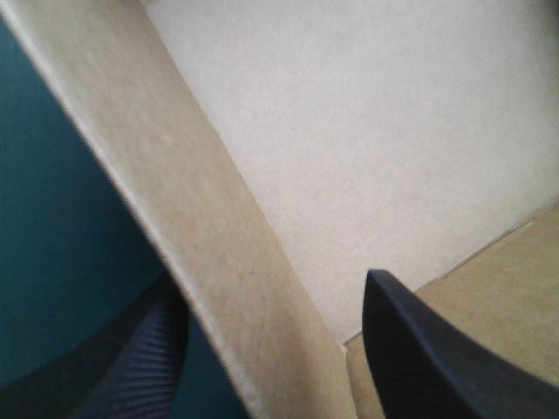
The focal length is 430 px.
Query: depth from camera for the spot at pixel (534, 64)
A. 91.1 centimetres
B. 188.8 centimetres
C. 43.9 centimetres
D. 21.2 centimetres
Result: D
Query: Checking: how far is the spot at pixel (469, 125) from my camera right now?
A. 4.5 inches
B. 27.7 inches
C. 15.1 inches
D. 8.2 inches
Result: D
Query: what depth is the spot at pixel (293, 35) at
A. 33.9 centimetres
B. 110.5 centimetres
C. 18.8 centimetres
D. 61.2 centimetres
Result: C
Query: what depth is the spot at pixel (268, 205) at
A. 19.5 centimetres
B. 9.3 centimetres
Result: A
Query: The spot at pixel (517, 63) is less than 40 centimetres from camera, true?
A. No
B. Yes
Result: B
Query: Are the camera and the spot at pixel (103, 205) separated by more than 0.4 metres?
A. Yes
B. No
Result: B
